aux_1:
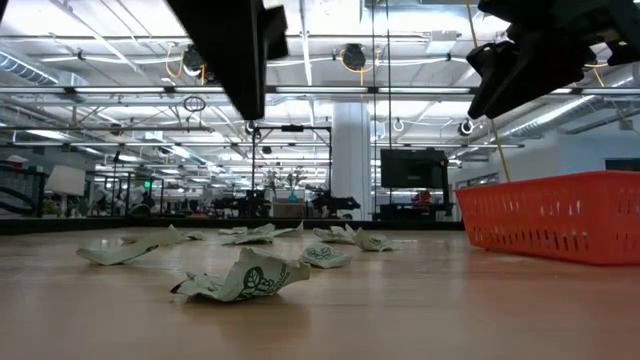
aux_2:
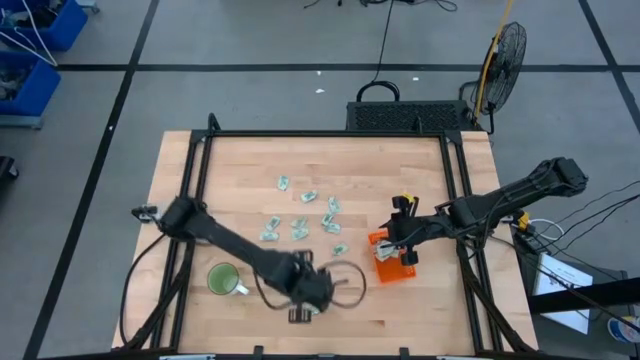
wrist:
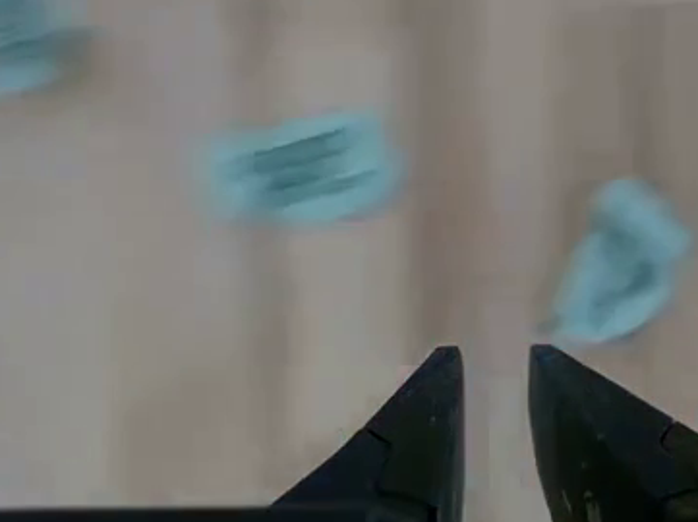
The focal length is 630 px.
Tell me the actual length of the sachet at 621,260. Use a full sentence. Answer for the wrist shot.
The length of the sachet at 621,260 is about 5.0 cm.

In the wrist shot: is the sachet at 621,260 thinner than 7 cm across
Yes.

